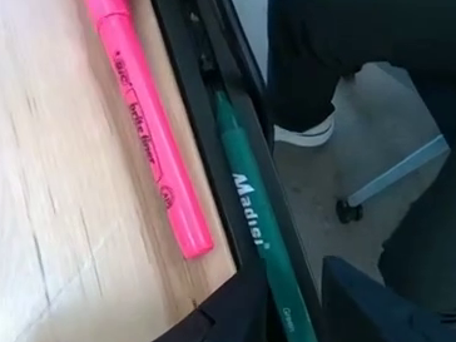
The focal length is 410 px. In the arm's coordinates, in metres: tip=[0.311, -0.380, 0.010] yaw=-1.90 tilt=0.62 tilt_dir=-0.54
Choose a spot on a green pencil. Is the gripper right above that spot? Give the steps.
Green pencil: at (263, 226)
Where the gripper would land: (292, 279)
Error right in the image ≈ -0.008 m
Error up in the image ≈ 0.015 m
Image right, in the arm's axes = (cos(yaw), sin(yaw)) = (cos(-1.90), sin(-1.90)) = (-0.323, -0.946)
Image up, in the arm's axes = (-sin(yaw), cos(yaw)) = (0.946, -0.323)
Move = error right · image right + error up · image up = -0.008 · (-0.323, -0.946) + 0.015 · (0.946, -0.323) = (0.017, 0.003) m
New position = tip + move = (0.311, -0.380) + (0.017, 0.003) = (0.328, -0.377) m
Length of the move = √(0.017² + 0.003²) = 0.017 m
Lined up (within 0.02 m)? 0.017 < 0.02, so yes
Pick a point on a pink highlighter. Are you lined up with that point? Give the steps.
Pink highlighter: at (197, 229)
Where the gripper would land: (292, 279)
Error right in the image ≈ -0.026 m
Error up in the image ≈ 0.012 m
Image right, in the arm's axes = (cos(yaw), sin(yaw)) = (cos(-1.90), sin(-1.90)) = (-0.323, -0.946)
Image up, in the arm's axes = (-sin(yaw), cos(yaw)) = (0.946, -0.323)
Move = error right · image right + error up · image up = -0.026 · (-0.323, -0.946) + 0.012 · (0.946, -0.323) = (0.020, 0.021) m
New position = tip + move = (0.311, -0.380) + (0.020, 0.021) = (0.331, -0.359) m
Length of the move = √(0.020² + 0.021²) = 0.029 m
Lined up (within 0.02 m)? 0.029 ≥ 0.02, so no
